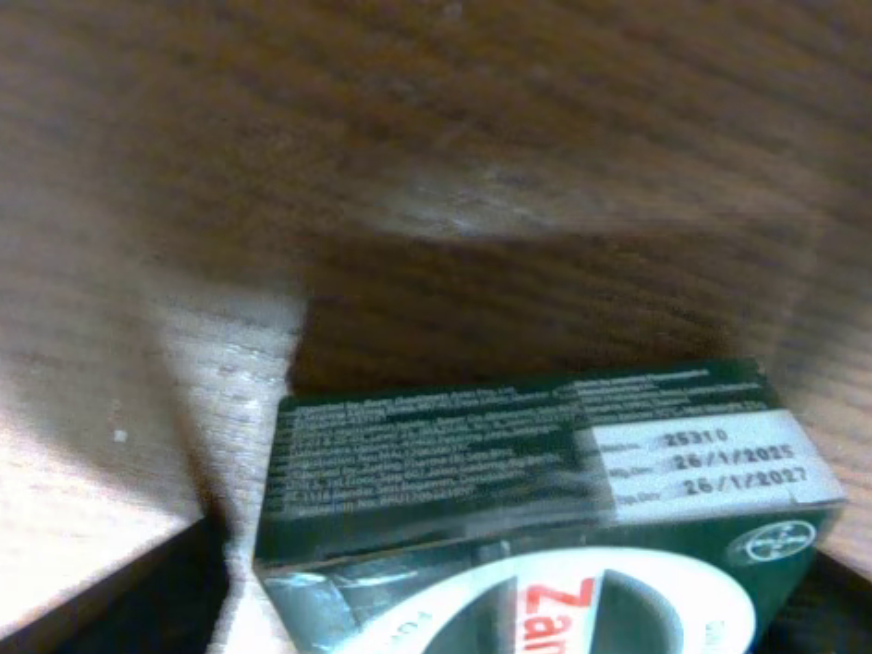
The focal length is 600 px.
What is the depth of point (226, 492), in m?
0.091
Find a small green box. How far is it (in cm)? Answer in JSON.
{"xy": [575, 520], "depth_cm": 6.2}
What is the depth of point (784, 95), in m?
0.061
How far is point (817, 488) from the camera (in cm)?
6.5
